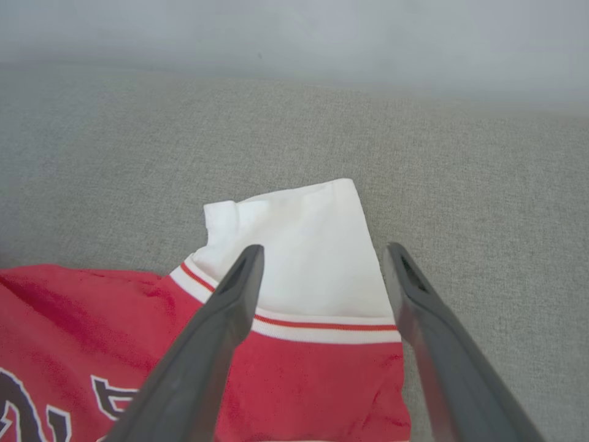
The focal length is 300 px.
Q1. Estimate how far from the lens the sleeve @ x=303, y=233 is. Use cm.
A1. Approximately 22.4 centimeters.

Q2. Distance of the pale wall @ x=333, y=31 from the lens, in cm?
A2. Approximately 40.3 centimeters.

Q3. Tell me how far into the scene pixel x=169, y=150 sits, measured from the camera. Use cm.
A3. Approximately 28.5 centimeters.

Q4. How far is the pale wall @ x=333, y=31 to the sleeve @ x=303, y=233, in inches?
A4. Approximately 12.5 inches.

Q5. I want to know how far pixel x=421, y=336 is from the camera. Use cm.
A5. Approximately 7.1 centimeters.

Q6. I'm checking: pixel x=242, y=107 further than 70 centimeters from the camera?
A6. No.

